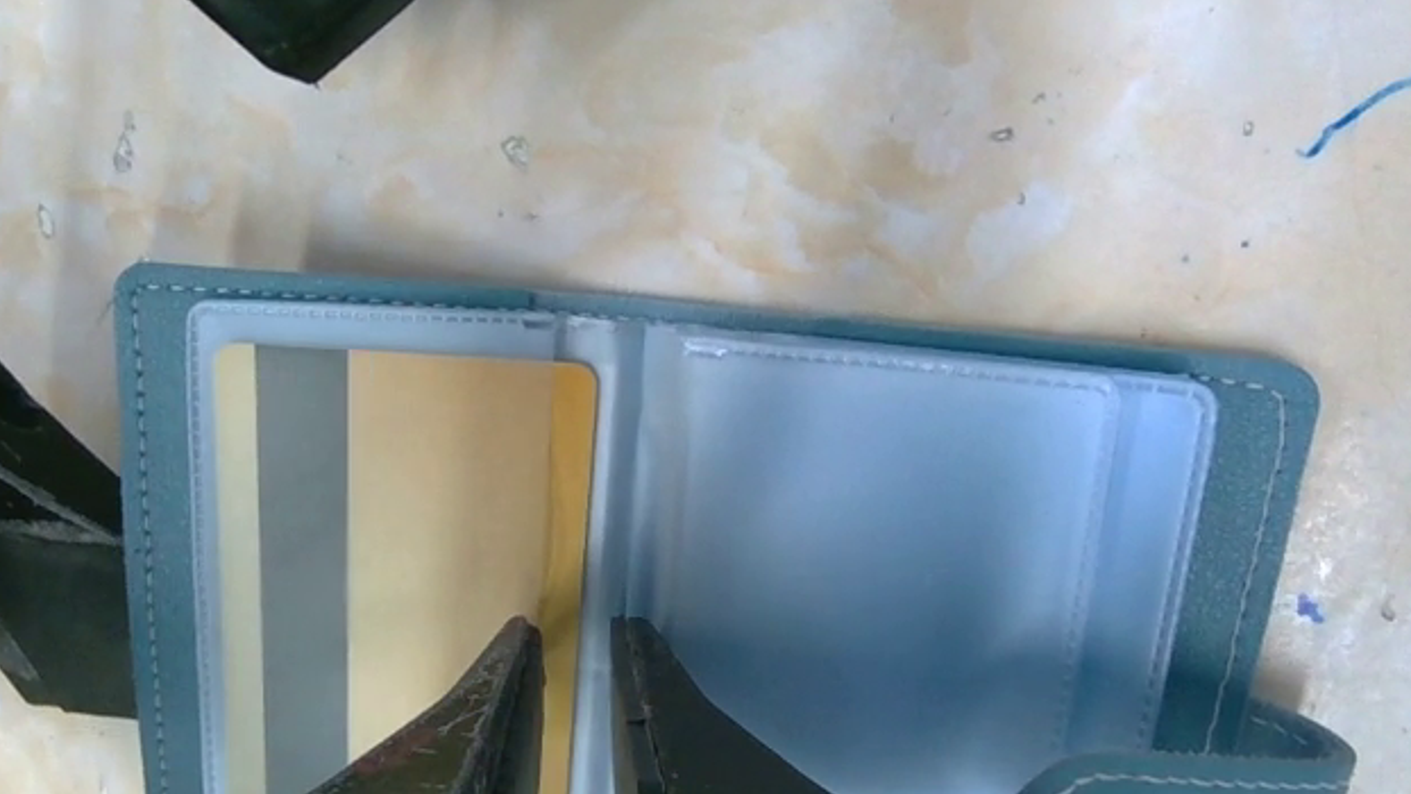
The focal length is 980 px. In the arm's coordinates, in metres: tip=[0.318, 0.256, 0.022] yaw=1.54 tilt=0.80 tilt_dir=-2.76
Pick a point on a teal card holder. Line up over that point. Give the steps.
Teal card holder: pixel (155, 520)
Where the gripper would land: (580, 635)
Gap right in the image ≈ -0.061 m
Gap up in the image ≈ 0.017 m
Image right, in the arm's axes = (cos(yaw), sin(yaw)) = (cos(1.54), sin(1.54)) = (0.031, 1.000)
Image up, in the arm's axes = (-sin(yaw), cos(yaw)) = (-1.000, 0.031)
Move = gap right × image right + gap up × image up = -0.061 × (0.031, 1.000) + 0.017 × (-1.000, 0.031) = (-0.019, -0.060) m
New position = tip + move = (0.318, 0.256) + (-0.019, -0.060) = (0.299, 0.196) m
Distance to move = √((-0.019)² + (-0.060)²) = 0.063 m
Already lined up (within 0.02 m)? 0.063 ≥ 0.02, so no
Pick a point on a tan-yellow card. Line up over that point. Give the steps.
Tan-yellow card: pixel (441, 495)
Where the gripper would land: (580, 635)
Gap right in the image ≈ -0.019 m
Gap up in the image ≈ 0.021 m
Image right, in the arm's axes = (cos(yaw), sin(yaw)) = (cos(1.54), sin(1.54)) = (0.031, 1.000)
Image up, in the arm's axes = (-sin(yaw), cos(yaw)) = (-1.000, 0.031)
Move = gap right × image right + gap up × image up = -0.019 × (0.031, 1.000) + 0.021 × (-1.000, 0.031) = (-0.022, -0.018) m
New position = tip + move = (0.318, 0.256) + (-0.022, -0.018) = (0.296, 0.238) m
Distance to move = √((-0.022)² + (-0.018)²) = 0.028 m
Already lined up (within 0.02 m)? 0.028 ≥ 0.02, so no
